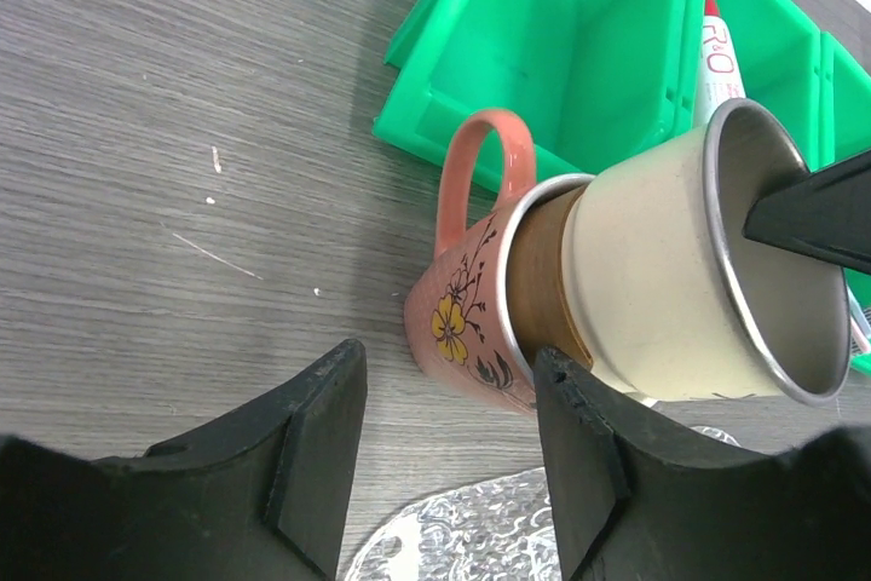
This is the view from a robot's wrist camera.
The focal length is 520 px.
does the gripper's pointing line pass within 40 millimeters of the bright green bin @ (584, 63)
no
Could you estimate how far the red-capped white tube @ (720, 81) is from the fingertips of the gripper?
about 238 millimeters
